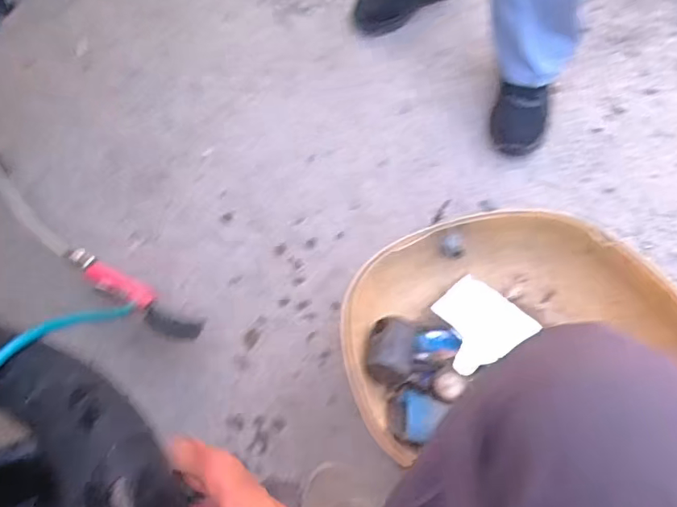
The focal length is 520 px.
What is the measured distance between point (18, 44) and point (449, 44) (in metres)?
0.824

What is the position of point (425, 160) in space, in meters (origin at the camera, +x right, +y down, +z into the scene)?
(0.154, -0.164, 0.908)

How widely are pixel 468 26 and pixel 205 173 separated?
606mm

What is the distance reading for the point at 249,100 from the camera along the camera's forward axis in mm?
959

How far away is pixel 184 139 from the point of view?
923 millimetres

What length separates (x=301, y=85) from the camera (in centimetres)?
98.3

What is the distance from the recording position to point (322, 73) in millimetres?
1003

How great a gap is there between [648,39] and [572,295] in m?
0.656

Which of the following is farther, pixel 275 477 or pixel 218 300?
pixel 218 300

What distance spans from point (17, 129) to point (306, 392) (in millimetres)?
625

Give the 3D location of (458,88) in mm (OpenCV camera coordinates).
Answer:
(227, -312, 977)

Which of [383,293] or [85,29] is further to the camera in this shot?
[85,29]

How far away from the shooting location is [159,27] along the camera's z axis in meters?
1.044

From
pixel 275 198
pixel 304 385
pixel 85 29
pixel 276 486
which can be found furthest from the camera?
pixel 85 29

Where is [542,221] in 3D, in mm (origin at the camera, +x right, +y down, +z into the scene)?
(278, -43, 701)

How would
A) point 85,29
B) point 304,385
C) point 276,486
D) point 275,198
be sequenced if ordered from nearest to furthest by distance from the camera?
point 276,486, point 304,385, point 275,198, point 85,29

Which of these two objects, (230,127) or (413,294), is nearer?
(413,294)

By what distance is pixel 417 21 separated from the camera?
1064 mm

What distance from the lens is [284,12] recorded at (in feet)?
3.536

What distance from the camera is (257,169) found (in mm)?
888

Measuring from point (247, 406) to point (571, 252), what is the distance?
1.608ft

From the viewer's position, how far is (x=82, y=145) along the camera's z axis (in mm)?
881

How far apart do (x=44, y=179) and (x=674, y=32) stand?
1.232 m
